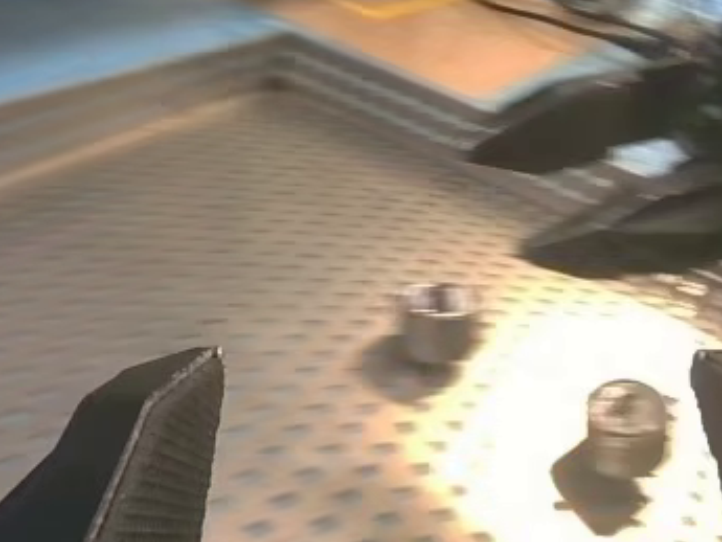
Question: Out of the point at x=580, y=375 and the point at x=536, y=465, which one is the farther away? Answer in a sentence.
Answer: I think the point at x=580, y=375.

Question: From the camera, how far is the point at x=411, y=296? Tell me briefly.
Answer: 34.9 centimetres, roughly.

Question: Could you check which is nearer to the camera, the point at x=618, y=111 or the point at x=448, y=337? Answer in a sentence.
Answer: The point at x=618, y=111 is nearer.

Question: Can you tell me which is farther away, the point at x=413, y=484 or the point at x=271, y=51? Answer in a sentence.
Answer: The point at x=271, y=51 is deeper.

